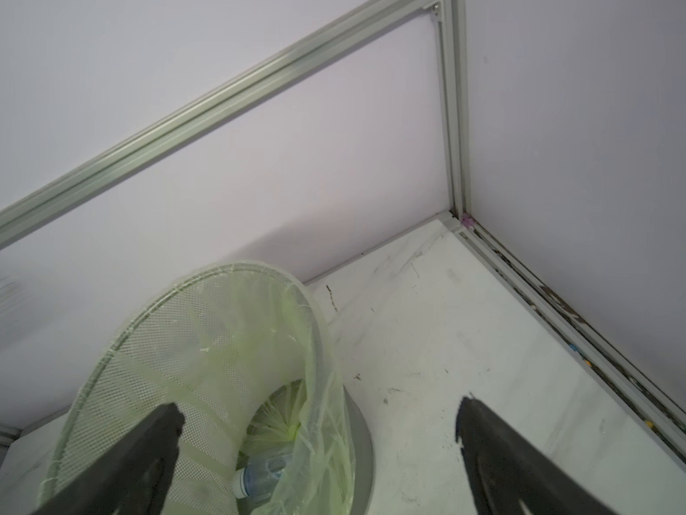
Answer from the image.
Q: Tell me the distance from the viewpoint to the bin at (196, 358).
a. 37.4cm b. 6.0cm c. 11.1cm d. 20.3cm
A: a. 37.4cm
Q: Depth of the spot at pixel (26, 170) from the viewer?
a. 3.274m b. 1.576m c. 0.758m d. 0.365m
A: d. 0.365m
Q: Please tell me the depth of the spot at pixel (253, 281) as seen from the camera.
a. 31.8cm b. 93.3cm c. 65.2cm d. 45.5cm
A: a. 31.8cm
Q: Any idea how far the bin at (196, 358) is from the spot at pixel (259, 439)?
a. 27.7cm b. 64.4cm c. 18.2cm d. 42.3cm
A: c. 18.2cm
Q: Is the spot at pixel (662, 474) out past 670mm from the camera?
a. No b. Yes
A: a. No
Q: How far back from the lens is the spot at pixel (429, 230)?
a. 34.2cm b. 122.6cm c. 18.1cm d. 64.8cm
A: d. 64.8cm
